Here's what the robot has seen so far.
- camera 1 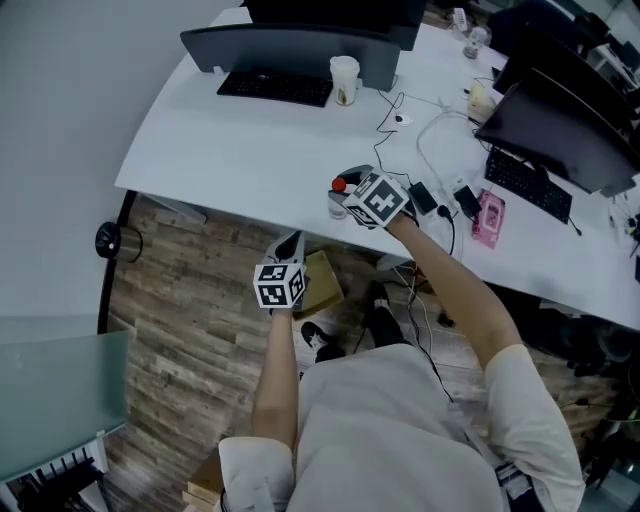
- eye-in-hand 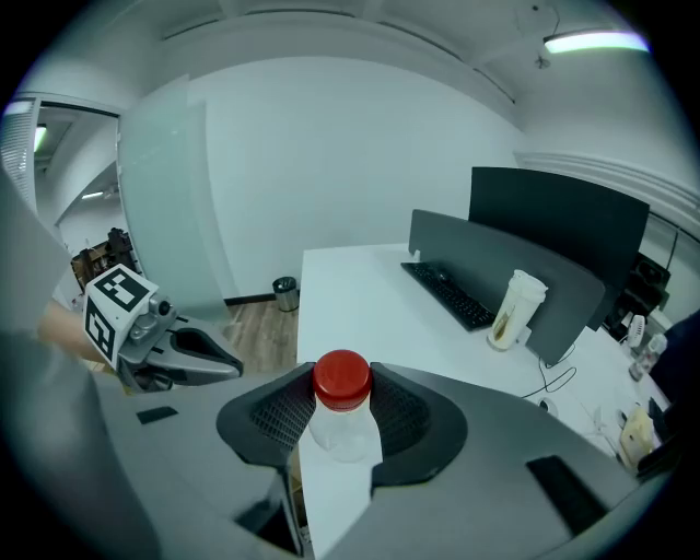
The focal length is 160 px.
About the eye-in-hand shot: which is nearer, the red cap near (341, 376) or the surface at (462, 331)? I'd say the red cap near (341, 376).
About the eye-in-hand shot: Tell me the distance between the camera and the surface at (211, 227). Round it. Somewhere near 133 centimetres.
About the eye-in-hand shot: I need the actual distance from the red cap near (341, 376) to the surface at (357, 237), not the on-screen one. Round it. 166 centimetres
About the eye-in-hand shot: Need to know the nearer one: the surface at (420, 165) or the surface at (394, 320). Going with the surface at (394, 320).
